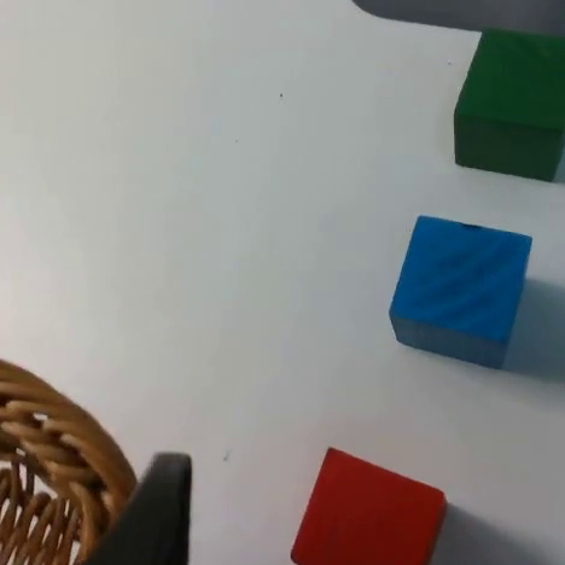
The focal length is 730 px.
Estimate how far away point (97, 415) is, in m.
0.405
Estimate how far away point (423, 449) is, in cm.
34.7
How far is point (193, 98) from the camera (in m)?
0.461
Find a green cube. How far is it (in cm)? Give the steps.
Pixel: (522, 102)
Endpoints: (502, 173), (532, 34)
Size in pixels = sqrt((532 - 502)^2 + (173 - 34)^2) = 142 px
Actual size ≈ 6.7 cm
Distance from the camera = focal length * actual size / size in pixels = 730 * 6.7 / 142 = 34.4 cm
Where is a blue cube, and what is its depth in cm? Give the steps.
Pixel: (462, 291)
Endpoints: (399, 273), (519, 304)
Size in pixels = sqrt((519 - 399)^2 + (304 - 273)^2) = 124 px
Actual size ≈ 5.0 cm
Distance from the camera = focal length * actual size / size in pixels = 730 * 5.0 / 124 = 29.4 cm
